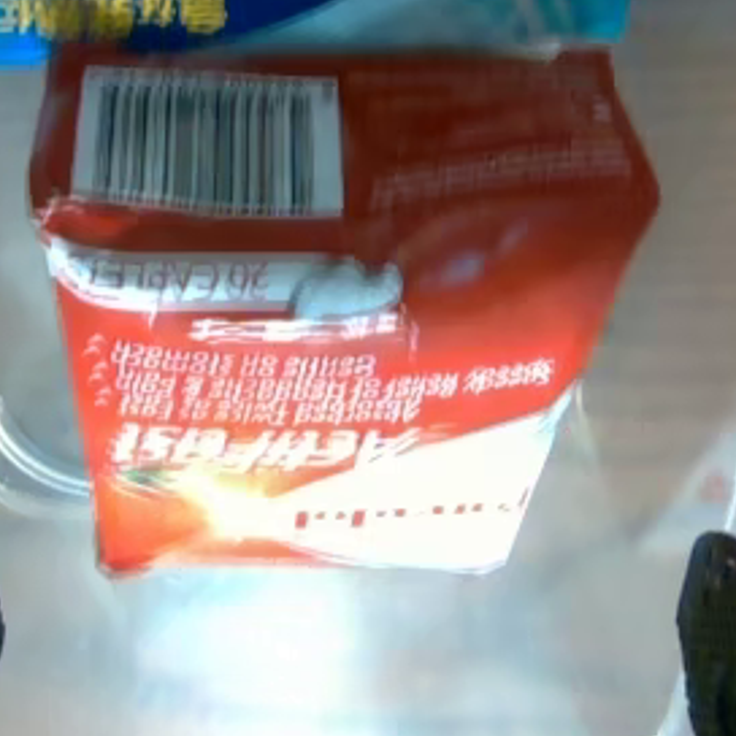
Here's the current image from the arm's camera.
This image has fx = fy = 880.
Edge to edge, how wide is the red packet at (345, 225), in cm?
roughly 7.0 centimeters
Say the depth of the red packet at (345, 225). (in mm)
Its depth is about 106 millimeters.
